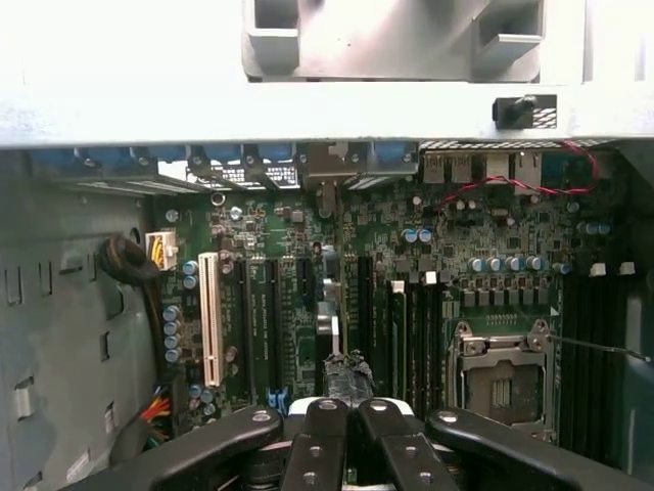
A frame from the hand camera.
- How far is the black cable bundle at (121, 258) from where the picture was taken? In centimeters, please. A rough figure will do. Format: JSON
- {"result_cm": 20}
